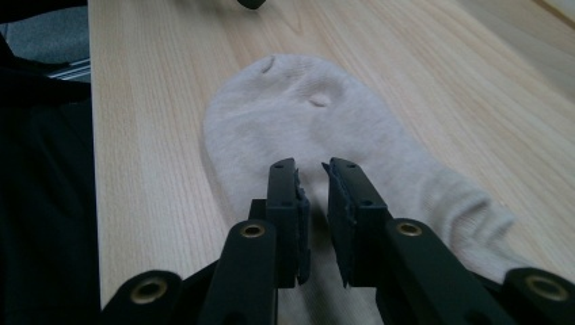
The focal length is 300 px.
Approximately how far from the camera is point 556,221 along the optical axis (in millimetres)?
115

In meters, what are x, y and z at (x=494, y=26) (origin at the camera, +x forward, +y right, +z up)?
(0.174, 0.124, 0.081)

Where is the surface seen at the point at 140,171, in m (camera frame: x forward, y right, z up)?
(0.137, -0.068, -0.004)

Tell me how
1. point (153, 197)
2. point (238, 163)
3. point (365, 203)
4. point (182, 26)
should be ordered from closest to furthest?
point (365, 203) → point (238, 163) → point (153, 197) → point (182, 26)

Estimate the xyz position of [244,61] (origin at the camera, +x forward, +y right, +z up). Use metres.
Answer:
(0.171, -0.024, 0.058)

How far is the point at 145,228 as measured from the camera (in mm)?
122

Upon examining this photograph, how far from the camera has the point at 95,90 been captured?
6.51 inches

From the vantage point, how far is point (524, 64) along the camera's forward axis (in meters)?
0.157

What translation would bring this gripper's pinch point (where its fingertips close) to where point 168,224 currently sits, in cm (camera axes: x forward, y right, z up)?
(1.0, -5.8, -1.9)

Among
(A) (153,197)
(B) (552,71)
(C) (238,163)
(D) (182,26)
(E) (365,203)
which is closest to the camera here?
(E) (365,203)

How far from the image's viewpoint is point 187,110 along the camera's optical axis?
0.154m

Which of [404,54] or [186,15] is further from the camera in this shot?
[186,15]

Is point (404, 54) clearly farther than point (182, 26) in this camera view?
No

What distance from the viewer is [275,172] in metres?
0.085

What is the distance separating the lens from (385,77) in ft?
0.519

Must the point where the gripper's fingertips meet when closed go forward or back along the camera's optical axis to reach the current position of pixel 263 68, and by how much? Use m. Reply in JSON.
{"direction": "forward", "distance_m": 0.022}

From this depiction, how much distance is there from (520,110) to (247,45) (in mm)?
149

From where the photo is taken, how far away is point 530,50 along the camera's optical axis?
6.39 inches

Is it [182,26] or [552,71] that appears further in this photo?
[182,26]

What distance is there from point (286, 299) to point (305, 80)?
87 mm

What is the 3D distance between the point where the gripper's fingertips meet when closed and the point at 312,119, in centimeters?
2.4

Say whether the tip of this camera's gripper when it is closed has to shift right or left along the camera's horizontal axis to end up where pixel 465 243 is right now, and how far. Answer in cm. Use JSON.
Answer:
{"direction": "right", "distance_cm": 4.6}

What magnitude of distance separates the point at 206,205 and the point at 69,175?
12.3 cm

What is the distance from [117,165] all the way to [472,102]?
0.176 meters

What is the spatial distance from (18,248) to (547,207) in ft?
0.838

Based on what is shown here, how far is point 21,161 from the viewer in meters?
0.186

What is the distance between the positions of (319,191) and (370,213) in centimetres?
3.8
